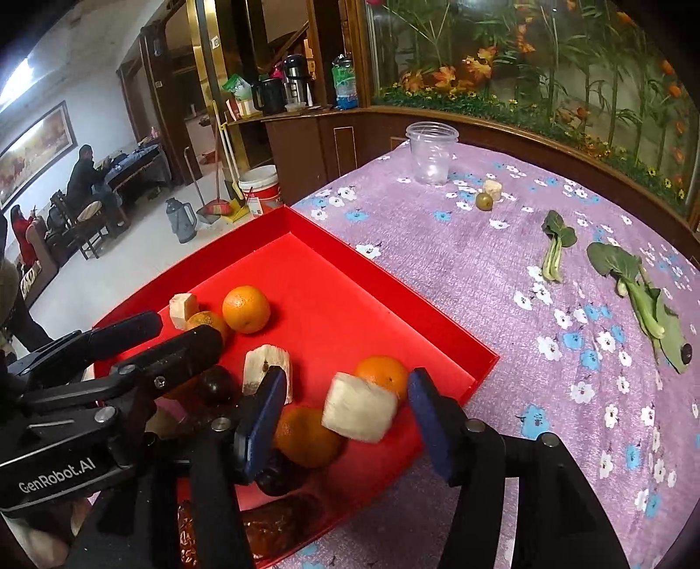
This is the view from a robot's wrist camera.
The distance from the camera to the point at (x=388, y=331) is 0.193 m.
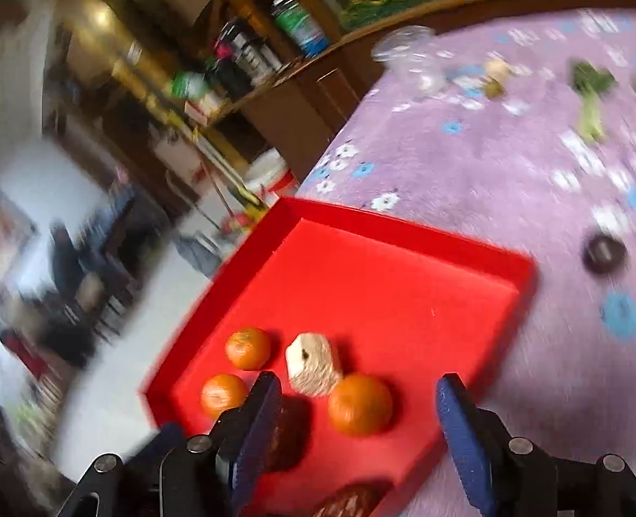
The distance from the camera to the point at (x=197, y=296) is 2.210 m.
